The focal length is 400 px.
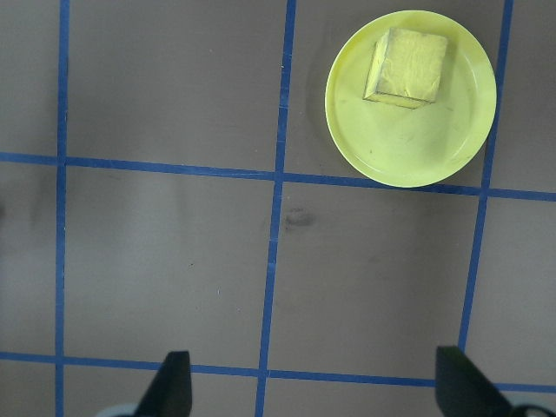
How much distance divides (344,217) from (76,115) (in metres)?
0.320

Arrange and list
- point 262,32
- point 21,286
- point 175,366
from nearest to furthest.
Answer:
point 175,366
point 262,32
point 21,286

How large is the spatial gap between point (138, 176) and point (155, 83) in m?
0.104

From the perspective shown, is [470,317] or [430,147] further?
[470,317]

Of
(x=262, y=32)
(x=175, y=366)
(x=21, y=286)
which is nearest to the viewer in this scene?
(x=175, y=366)

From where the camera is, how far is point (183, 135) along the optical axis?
0.446 meters

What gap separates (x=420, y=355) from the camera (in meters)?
0.488

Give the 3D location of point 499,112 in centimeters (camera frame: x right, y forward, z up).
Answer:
(24.4, 44.9, 10.7)

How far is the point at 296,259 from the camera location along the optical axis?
1.536ft

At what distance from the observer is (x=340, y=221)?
1.519 feet

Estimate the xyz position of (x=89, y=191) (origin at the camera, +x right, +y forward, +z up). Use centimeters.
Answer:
(-21.7, 45.3, 1.9)

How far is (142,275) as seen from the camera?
0.468 metres

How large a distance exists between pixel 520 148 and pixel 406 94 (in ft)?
0.567

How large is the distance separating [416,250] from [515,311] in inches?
5.73

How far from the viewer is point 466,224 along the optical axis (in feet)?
1.530

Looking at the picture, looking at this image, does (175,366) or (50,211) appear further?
(50,211)

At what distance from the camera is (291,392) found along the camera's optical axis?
0.492 meters

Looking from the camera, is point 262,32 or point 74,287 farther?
point 74,287

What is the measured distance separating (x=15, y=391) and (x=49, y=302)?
12.4 centimetres

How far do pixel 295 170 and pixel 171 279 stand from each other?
0.629 ft

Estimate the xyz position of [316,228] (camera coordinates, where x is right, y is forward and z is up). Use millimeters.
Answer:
(41, 464, -24)

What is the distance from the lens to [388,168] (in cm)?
45.2

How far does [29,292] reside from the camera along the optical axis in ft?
1.535
